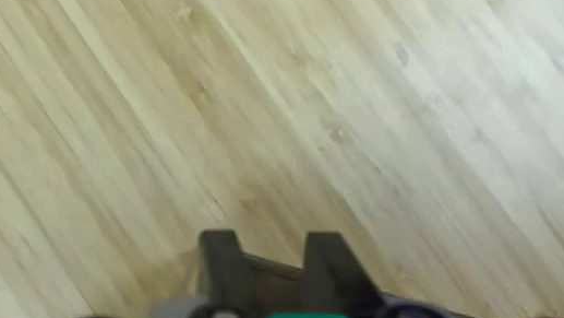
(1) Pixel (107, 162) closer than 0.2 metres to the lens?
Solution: No
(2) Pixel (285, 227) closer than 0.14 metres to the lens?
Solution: No
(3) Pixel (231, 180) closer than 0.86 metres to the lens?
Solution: Yes
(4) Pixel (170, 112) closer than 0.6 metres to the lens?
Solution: Yes
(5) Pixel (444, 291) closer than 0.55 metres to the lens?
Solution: Yes
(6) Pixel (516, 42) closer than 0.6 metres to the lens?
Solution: Yes
